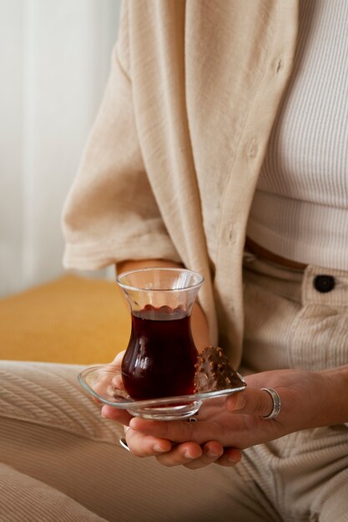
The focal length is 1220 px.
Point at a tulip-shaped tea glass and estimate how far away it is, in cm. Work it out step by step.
Location: (155, 348)
Edge pixels: (145, 417), (167, 268)
Apparent size = √((167 - 145)² + (417 - 268)²) = 151 px
Real size ≈ 9.7 cm
Distance from the camera = focal length · real size / apparent size = 1220 · 9.7 / 151 = 78.4 cm
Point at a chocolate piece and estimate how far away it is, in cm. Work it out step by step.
Location: (214, 371)
Edge pixels: (199, 354), (229, 387)
Apparent size = √((229 - 199)² + (387 - 354)²) = 45 px
Real size ≈ 2.8 cm
Distance from the camera = focal length · real size / apparent size = 1220 · 2.8 / 45 = 75.9 cm
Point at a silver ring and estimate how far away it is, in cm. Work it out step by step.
Location: (274, 403)
Edge pixels: (272, 388), (273, 418)
Apparent size = √((273 - 272)² + (418 - 388)²) = 30 px
Real size ≈ 2.0 cm
Distance from the camera = focal length · real size / apparent size = 1220 · 2.0 / 30 = 81.3 cm
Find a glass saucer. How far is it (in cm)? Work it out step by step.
Location: (147, 408)
Edge pixels: (82, 384), (244, 388)
Apparent size = √((244 - 82)² + (388 - 384)²) = 162 px
Real size ≈ 10.5 cm
Distance from the camera = focal length · real size / apparent size = 1220 · 10.5 / 162 = 79.1 cm
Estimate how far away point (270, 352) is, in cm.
100.7
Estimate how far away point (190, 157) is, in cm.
105.1
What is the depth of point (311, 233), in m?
0.989
